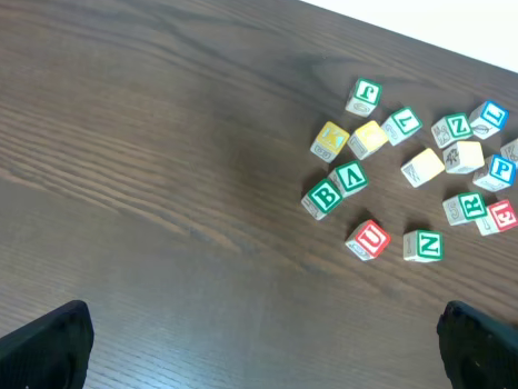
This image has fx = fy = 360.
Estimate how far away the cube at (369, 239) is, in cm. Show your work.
True size ≈ 4.0 cm
Edge pixels: (355, 253), (381, 228)
Size in pixels = sqrt((381 - 355)^2 + (253 - 228)^2) = 36 px
Distance = focal length * true size / size in pixels = 360 * 4.0 / 36 = 40.0 cm
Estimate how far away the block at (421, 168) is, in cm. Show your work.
True size ≈ 3.9 cm
Edge pixels: (408, 178), (437, 158)
Size in pixels = sqrt((437 - 408)^2 + (178 - 158)^2) = 35 px
Distance = focal length * true size / size in pixels = 360 * 3.9 / 35 = 40.1 cm
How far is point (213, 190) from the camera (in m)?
0.406
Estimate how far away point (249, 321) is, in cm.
37.2
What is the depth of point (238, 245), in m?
0.392
